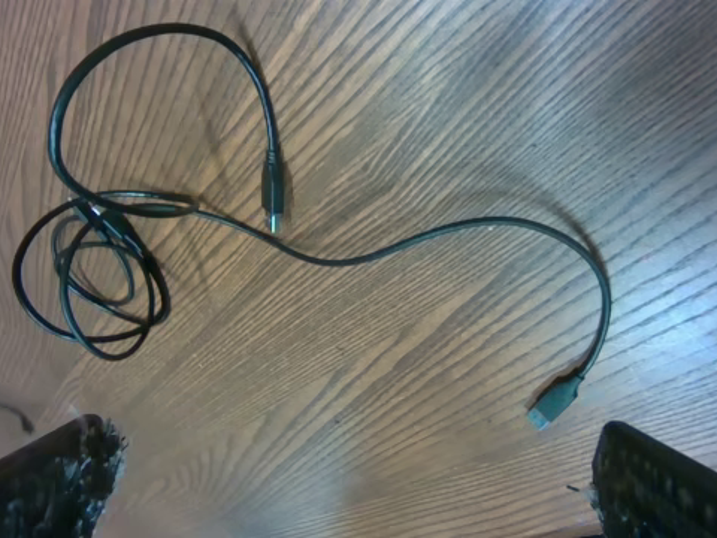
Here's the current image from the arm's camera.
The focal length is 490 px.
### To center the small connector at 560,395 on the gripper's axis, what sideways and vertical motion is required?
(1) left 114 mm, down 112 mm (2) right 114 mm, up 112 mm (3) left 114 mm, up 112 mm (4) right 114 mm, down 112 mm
4

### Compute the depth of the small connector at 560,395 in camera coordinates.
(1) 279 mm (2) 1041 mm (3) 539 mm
1

